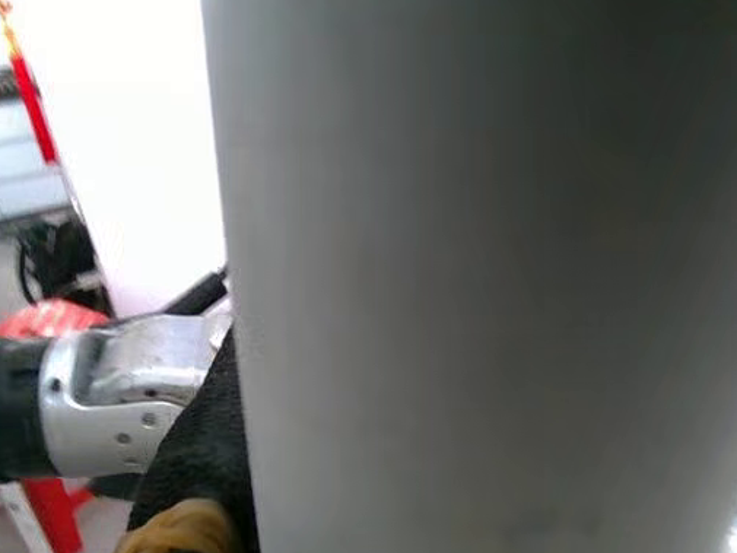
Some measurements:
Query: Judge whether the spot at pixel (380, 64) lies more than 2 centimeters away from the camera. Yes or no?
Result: Yes
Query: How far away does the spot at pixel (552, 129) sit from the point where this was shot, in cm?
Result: About 4.2 centimeters
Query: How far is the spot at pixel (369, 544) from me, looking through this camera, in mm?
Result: About 60 millimeters
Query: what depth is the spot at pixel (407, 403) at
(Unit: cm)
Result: About 5.2 centimeters
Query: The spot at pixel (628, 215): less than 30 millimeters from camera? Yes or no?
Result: No
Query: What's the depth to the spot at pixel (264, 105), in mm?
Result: About 47 millimeters
